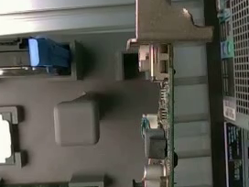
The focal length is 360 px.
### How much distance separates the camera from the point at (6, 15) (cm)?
Maybe 38.0 cm.

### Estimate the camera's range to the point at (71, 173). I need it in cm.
About 38.1 cm.

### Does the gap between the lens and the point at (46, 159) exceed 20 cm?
yep

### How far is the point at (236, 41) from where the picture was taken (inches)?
Its depth is about 12.4 in.

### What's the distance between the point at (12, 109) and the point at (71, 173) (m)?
Roughly 0.090 m.

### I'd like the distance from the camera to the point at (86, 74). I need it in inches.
Close to 14.8 in.

